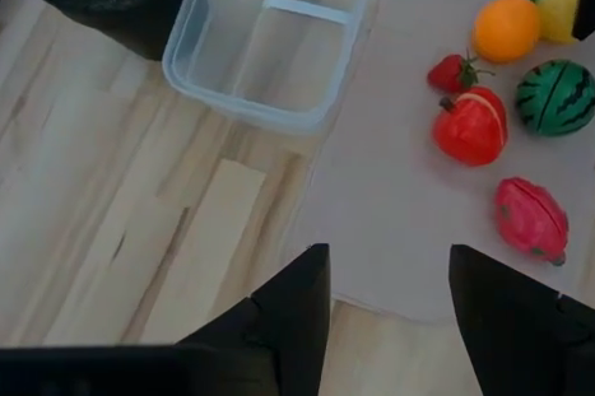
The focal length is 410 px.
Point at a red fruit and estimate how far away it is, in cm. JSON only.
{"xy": [531, 217], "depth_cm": 31.3}
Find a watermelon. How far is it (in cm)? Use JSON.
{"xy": [557, 92], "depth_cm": 31.5}
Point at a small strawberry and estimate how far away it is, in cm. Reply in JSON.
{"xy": [455, 75], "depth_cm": 34.9}
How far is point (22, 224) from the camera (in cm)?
34.5
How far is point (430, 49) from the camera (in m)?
0.379
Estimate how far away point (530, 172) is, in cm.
36.2
